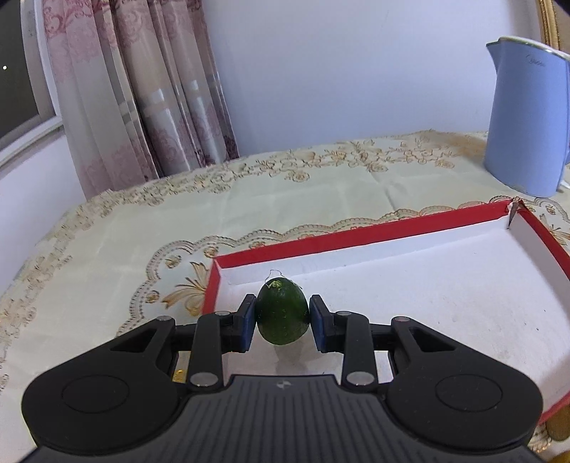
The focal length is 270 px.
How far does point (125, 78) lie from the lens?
1.875ft

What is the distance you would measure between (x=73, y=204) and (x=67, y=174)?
105 millimetres

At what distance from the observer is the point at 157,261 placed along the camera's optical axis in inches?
11.55

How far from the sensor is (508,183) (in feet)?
0.948

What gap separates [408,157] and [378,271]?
0.872 ft

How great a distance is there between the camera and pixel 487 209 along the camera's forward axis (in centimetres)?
21.2

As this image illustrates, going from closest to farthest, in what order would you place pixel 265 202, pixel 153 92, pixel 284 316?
pixel 284 316
pixel 265 202
pixel 153 92

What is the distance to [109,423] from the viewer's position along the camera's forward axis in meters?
0.039

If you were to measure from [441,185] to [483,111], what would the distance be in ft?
2.998

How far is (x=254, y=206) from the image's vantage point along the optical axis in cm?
34.5

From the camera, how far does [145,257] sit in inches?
11.97

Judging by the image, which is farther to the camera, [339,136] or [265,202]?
[339,136]

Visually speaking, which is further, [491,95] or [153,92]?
[491,95]

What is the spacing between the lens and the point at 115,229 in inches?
14.66

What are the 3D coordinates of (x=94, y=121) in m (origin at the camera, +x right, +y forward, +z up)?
(-0.533, 0.561, 0.326)

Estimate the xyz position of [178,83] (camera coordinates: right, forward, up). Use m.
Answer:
(-0.359, 0.753, 0.527)

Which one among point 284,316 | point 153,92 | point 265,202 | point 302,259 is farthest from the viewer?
point 153,92

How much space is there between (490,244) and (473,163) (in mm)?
220

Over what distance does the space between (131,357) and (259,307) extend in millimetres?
77

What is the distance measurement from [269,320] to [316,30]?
1.075 m

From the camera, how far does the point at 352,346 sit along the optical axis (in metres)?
0.076

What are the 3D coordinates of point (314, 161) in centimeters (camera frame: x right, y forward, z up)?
(5.1, 42.5, 12.4)

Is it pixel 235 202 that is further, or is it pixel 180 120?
pixel 180 120
